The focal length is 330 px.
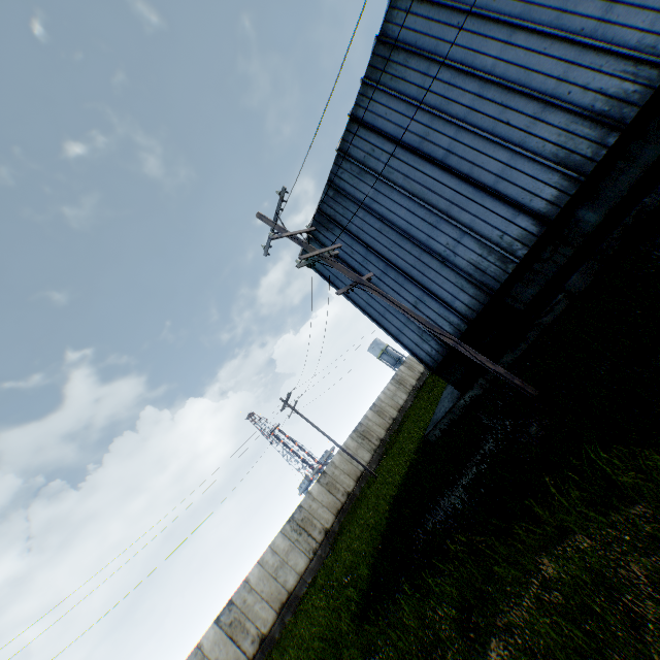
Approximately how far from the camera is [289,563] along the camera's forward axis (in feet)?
73.0

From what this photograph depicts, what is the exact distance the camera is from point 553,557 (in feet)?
15.2

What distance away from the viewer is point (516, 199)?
1133 centimetres

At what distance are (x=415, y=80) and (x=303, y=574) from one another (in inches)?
1103

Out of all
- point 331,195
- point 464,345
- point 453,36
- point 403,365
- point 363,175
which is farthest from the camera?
point 403,365

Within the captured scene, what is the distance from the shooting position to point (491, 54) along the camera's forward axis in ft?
35.7

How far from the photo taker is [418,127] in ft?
42.5

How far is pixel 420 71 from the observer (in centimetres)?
1246

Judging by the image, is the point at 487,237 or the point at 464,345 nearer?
the point at 464,345

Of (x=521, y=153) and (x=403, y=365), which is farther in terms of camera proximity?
(x=403, y=365)

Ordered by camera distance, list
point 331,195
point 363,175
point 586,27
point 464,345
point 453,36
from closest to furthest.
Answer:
point 464,345, point 586,27, point 453,36, point 363,175, point 331,195

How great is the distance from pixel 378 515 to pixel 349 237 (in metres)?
13.3

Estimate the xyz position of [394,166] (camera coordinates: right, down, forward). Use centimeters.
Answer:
(273, -692, 1396)

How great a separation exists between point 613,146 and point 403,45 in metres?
8.30

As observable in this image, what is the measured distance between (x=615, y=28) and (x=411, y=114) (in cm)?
607

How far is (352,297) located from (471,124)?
8.66 m

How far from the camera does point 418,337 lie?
15.0m

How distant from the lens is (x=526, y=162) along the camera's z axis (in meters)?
10.9

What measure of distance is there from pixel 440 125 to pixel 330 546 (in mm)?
26461

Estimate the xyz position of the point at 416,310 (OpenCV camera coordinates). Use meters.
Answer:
(3.86, -0.85, 14.78)

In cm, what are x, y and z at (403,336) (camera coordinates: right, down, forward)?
(346, 31, 1550)

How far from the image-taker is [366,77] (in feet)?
45.6

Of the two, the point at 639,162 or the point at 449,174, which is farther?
the point at 449,174
